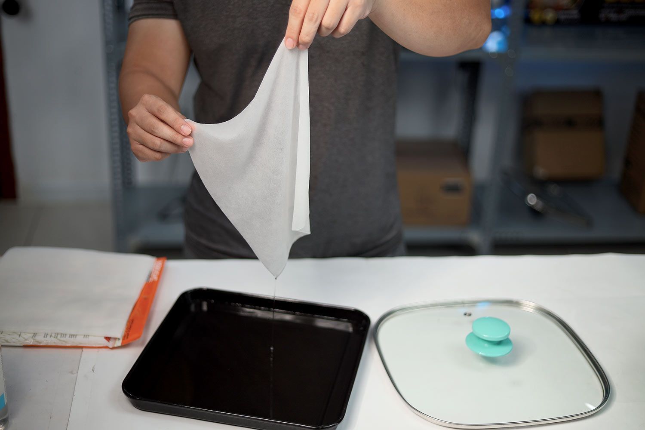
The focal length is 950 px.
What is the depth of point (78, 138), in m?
3.479
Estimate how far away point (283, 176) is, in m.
1.390
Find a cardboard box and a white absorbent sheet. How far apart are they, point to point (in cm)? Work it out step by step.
Cardboard box: pixel (563, 135), depth ≈ 321.6 cm
White absorbent sheet: pixel (262, 161), depth ≈ 139.9 cm
Difference in the image plane ≈ 92.3 cm
Depth difference = 321.6 − 139.9 = 181.7 cm
Total distance = √(difference in the image plane² + depth difference²) = √(92.3² + 181.7²) = 203.8 cm
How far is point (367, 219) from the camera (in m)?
1.805
